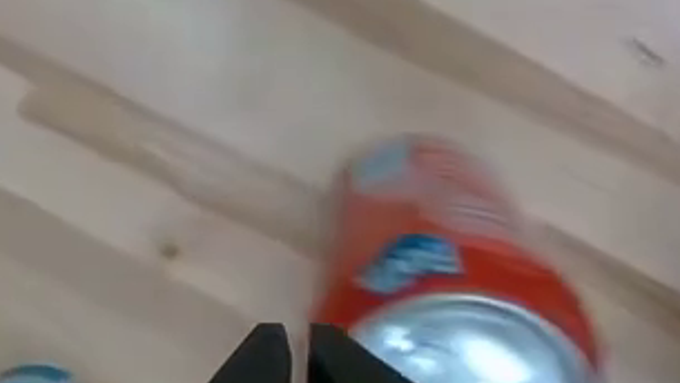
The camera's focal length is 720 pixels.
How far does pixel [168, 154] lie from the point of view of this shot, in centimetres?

25.9 cm.

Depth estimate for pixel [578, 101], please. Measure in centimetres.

25.1 cm.

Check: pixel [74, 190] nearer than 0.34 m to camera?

Yes.

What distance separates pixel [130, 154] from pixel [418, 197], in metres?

0.125 m.

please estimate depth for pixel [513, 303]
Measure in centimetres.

14.3 cm.

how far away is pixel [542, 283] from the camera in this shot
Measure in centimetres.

15.2 cm.

